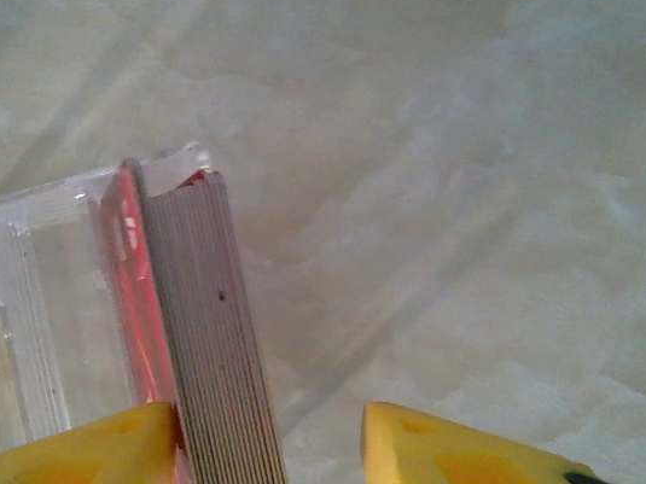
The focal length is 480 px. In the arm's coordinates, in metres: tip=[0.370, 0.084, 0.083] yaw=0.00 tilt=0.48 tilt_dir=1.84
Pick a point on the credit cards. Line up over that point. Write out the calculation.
Credit cards: pixel (220, 351)
Going straight down, the gripper lands at: (270, 427)
Offset right in the picture ≈ -0.009 m
Offset up in the picture ≈ 0.016 m
Picture right, in the arm's axes = (cos(yaw), sin(yaw)) = (cos(0.00), sin(0.00)) = (1.000, 0.000)
Picture up, in the arm's axes = (-sin(yaw), cos(yaw)) = (0.000, 1.000)
Move = offset right * picture right + offset up * picture up = -0.009 * (1.000, 0.000) + 0.016 * (0.000, 1.000) = (-0.009, 0.016) m
Target = tip + move = (0.370, 0.084) + (-0.009, 0.016) = (0.361, 0.100) m
Length of the move = sqrt((-0.009)^2 + 0.016^2) = 0.018 m
Lined up before the move (within 0.02 m)? 0.018 < 0.02, so yes
